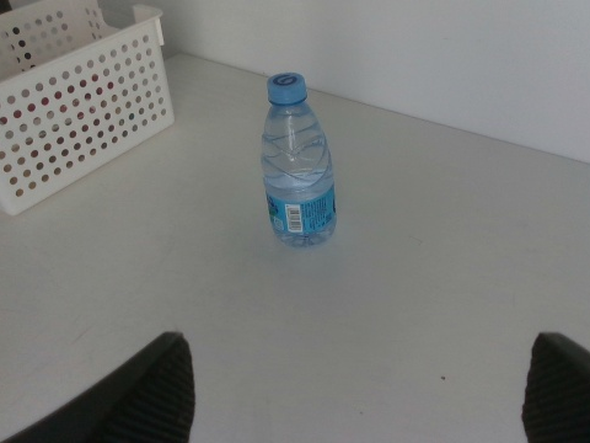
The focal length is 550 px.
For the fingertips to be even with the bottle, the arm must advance 36.7 cm.
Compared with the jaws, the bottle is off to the left.
